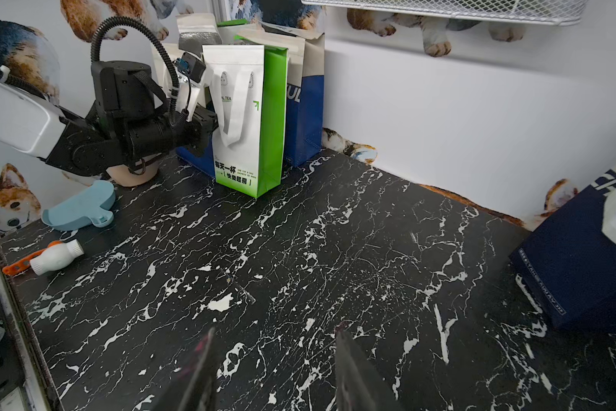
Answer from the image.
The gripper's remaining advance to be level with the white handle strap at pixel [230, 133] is 0.406 m.
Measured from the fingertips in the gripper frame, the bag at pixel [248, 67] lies 0.051 m left, 0.078 m up and 0.395 m forward.
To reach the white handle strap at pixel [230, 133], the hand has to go left.
